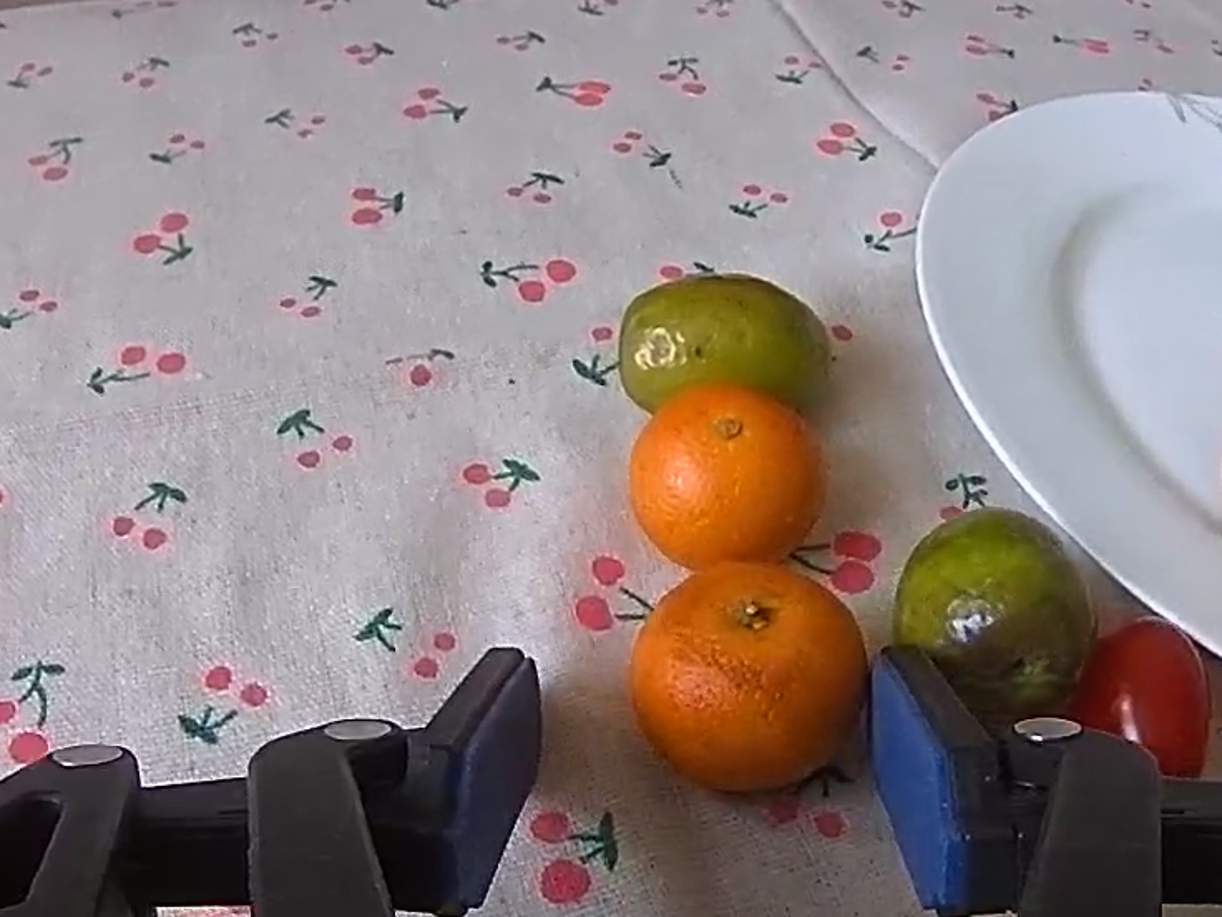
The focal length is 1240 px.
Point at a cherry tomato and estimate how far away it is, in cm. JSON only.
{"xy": [1139, 680], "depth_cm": 16.5}
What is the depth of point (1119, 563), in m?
0.183
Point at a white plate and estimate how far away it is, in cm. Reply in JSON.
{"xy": [1129, 259], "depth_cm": 26.4}
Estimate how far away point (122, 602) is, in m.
0.172
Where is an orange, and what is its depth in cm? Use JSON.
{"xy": [752, 665], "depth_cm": 15.4}
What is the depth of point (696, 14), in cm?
33.7
